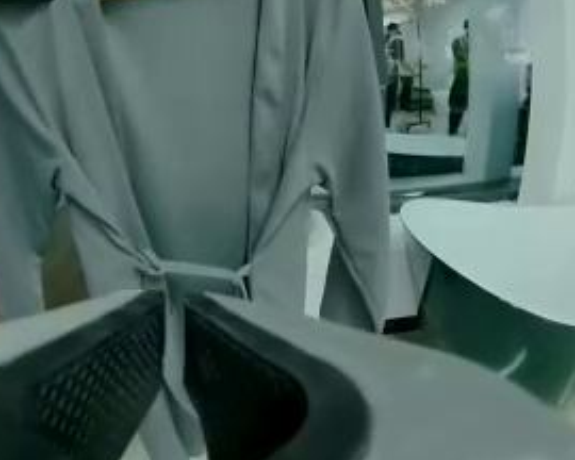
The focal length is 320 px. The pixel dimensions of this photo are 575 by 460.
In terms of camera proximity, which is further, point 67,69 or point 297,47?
point 297,47

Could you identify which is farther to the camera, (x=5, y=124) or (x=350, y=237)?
(x=350, y=237)

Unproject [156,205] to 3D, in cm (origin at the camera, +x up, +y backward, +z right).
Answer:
(2.2, -32.9, -13.8)

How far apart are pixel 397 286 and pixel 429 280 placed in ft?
1.08

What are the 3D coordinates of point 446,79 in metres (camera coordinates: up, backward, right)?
(0.597, -1.329, 0.731)

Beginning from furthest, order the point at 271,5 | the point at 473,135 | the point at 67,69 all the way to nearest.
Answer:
the point at 473,135 → the point at 271,5 → the point at 67,69

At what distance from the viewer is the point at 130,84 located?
0.27 m

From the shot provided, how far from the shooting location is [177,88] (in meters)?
0.29

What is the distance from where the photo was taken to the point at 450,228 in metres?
1.07

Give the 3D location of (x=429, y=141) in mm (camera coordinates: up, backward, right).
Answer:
(364, -1469, 658)

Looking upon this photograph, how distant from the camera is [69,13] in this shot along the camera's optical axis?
21.2cm

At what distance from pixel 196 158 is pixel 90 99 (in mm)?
129

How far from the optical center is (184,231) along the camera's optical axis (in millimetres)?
350

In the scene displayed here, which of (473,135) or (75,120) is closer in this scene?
(75,120)

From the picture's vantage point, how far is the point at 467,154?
5.069ft

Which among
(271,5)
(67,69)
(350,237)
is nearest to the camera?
(67,69)

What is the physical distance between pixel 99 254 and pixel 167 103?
0.589 ft

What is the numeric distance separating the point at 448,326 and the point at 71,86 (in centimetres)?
110.4

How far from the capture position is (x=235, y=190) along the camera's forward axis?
0.35 metres

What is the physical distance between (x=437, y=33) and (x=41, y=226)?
1535mm

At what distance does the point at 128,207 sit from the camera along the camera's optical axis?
308 millimetres

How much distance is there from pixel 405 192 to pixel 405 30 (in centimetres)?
70.2

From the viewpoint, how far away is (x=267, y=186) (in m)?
0.35
